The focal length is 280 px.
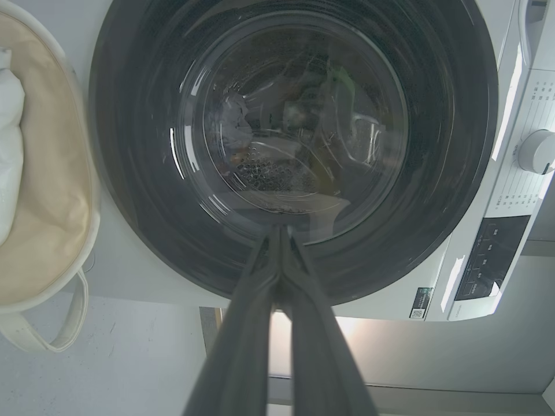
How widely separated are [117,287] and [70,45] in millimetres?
292

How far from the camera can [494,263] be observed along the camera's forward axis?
1.210 ft

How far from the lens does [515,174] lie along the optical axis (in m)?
0.304

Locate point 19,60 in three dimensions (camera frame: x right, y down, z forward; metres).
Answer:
(-0.246, -0.141, 0.261)

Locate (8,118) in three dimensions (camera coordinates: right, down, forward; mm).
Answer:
(-267, -89, 275)

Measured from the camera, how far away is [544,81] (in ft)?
0.826

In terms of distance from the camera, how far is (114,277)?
1.255ft

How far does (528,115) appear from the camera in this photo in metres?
0.271

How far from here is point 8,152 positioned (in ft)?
0.946

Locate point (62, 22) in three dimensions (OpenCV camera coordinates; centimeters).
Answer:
(-21.3, -18.4, 27.1)

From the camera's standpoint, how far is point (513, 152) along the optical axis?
29.2cm

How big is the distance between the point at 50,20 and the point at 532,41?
1.510ft

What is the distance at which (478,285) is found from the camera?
0.389 meters

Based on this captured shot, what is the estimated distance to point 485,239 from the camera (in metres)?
0.351
